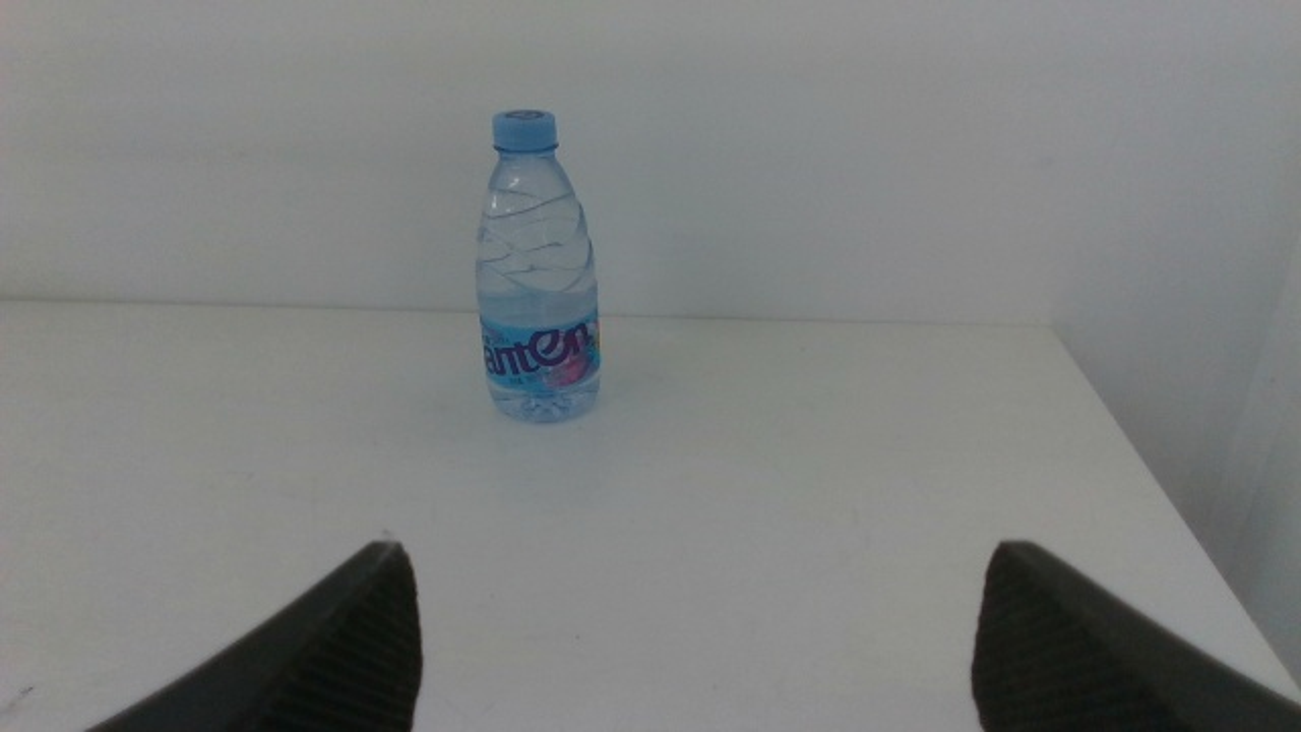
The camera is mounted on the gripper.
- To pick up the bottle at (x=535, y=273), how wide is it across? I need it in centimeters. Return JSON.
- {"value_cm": 6.3}
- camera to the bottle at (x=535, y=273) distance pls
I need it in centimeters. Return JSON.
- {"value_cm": 48.0}
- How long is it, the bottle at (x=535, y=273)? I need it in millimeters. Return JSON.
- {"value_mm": 168}
